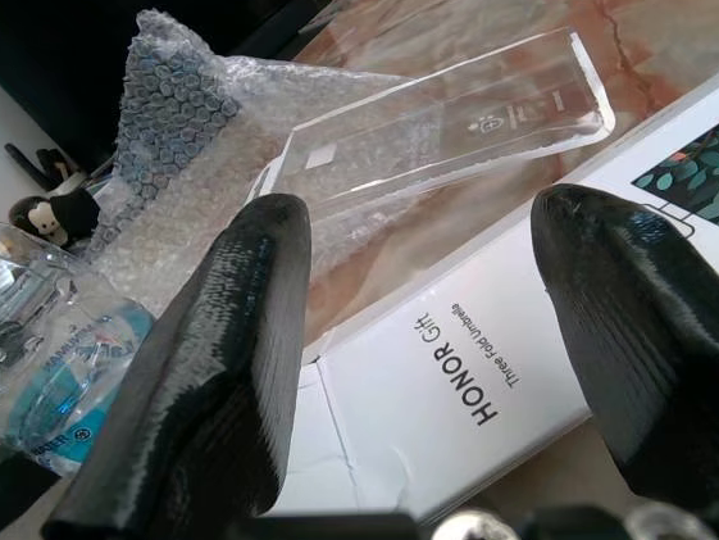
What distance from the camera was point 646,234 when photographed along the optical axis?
68 millimetres

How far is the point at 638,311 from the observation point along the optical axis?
0.063 m

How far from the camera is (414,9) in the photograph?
1.714 ft

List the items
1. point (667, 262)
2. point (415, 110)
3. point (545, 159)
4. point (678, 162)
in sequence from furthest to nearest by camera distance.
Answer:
point (415, 110) > point (545, 159) > point (678, 162) > point (667, 262)

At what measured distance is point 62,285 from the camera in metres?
0.148

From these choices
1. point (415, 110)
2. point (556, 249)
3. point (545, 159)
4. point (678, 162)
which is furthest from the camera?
point (415, 110)

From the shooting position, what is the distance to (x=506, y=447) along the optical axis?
0.101 metres

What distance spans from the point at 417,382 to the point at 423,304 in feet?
0.090

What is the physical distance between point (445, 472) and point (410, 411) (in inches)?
0.73

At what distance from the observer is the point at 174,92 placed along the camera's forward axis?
0.299 m

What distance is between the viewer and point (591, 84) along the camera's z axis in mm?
223

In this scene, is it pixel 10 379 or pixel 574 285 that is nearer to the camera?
pixel 574 285

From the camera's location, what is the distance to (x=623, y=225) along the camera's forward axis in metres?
0.070

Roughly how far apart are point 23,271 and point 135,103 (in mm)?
197

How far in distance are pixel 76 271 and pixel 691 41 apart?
0.250m

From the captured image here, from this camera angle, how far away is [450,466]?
104 mm

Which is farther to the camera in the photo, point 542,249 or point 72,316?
point 72,316

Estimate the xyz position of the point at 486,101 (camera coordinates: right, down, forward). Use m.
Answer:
(0.065, -0.086, 0.260)

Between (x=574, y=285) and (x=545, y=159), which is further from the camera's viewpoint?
(x=545, y=159)

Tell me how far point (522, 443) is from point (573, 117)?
15.6cm

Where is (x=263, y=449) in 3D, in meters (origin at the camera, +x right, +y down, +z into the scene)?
(-0.012, 0.023, 0.066)

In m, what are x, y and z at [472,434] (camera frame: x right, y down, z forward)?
(0.023, 0.034, 0.107)

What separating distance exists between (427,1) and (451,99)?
307 mm
